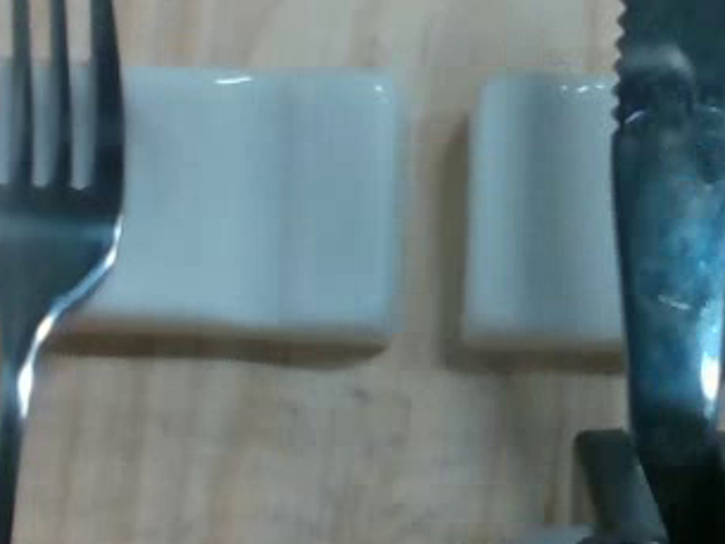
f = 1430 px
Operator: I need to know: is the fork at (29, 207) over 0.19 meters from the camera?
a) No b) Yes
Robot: b) Yes
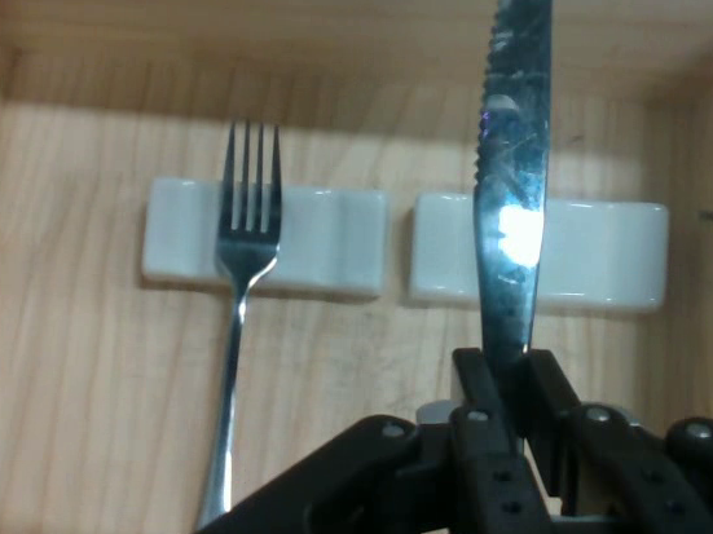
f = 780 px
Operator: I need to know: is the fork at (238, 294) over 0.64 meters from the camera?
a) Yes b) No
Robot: b) No
